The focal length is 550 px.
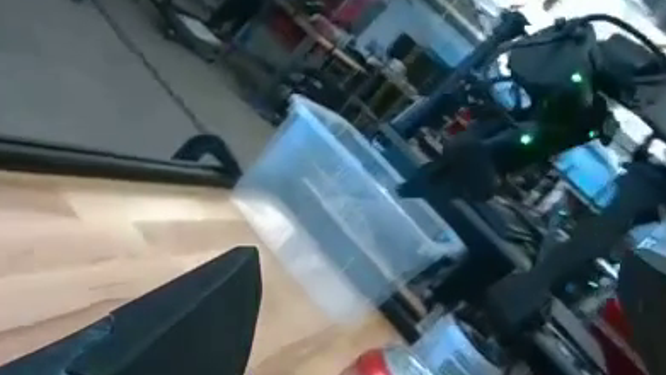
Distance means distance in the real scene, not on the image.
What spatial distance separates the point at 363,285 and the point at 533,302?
24.1cm

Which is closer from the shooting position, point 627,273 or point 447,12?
point 627,273

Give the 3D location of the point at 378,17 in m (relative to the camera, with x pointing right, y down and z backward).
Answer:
(0.446, -1.616, -5.203)

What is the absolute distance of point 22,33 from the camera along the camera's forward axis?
9.378 feet

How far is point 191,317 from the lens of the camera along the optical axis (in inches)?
3.13

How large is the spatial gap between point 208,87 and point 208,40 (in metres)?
1.092

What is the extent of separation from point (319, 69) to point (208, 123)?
6.480ft

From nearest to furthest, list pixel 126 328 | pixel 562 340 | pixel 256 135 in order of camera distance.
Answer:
pixel 126 328 < pixel 562 340 < pixel 256 135

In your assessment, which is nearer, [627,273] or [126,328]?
[126,328]

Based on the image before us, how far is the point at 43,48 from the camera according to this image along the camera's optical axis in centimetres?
288.0

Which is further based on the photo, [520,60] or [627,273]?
[520,60]

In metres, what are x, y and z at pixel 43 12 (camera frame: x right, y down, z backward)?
(-1.616, -0.985, -3.251)

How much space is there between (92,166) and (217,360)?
0.461 meters

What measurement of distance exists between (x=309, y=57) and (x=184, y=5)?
1230 mm

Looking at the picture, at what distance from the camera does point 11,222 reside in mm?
396

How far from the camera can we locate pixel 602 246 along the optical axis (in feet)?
2.222

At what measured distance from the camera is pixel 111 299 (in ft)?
1.330

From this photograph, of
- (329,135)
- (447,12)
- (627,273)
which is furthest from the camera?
(447,12)

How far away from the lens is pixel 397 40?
16.983ft

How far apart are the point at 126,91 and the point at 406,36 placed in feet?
9.202

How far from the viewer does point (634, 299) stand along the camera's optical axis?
9.6cm

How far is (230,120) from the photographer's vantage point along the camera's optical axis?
421.7cm

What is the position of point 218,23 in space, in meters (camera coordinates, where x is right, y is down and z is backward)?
(-1.078, -1.579, -5.390)
